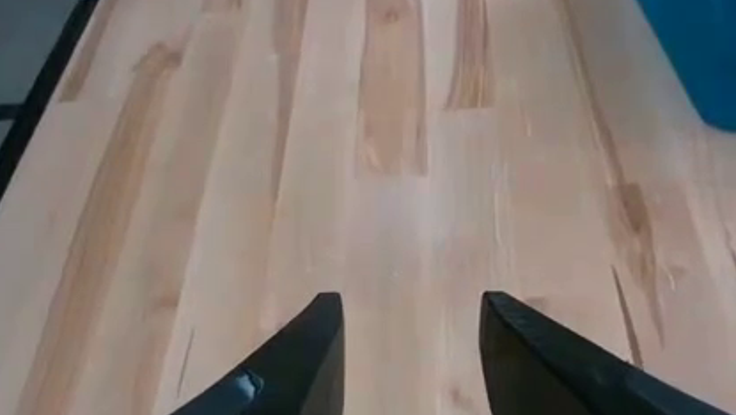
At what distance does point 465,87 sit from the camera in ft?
1.195

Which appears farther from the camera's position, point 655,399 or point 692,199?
point 692,199

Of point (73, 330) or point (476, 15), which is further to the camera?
point (476, 15)

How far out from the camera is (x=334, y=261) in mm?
303

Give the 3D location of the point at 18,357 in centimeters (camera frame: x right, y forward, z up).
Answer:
(-18.2, 29.8, -7.8)

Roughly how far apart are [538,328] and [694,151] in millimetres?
270

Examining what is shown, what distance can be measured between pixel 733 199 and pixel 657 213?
0.039m

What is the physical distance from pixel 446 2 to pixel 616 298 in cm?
25.0

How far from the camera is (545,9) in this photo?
0.396m

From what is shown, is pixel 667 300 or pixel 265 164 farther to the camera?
pixel 265 164

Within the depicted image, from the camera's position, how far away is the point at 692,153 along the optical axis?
0.307 metres

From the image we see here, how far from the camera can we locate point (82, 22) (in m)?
0.478

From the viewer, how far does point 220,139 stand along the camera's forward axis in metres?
0.371

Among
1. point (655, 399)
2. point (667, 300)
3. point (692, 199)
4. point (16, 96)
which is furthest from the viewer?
point (16, 96)

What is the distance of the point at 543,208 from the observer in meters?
0.302

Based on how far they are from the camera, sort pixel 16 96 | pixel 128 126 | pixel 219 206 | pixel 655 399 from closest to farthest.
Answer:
pixel 655 399, pixel 219 206, pixel 128 126, pixel 16 96

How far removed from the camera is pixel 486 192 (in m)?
0.314

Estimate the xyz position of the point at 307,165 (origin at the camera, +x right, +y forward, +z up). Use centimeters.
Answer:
(-3.6, 34.6, 2.5)

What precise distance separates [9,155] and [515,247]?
33.9 cm

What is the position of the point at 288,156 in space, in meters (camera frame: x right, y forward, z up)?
(-0.048, 0.352, 0.030)

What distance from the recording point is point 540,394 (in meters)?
0.080

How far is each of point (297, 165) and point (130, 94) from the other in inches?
5.96

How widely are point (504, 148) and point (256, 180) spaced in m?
0.146
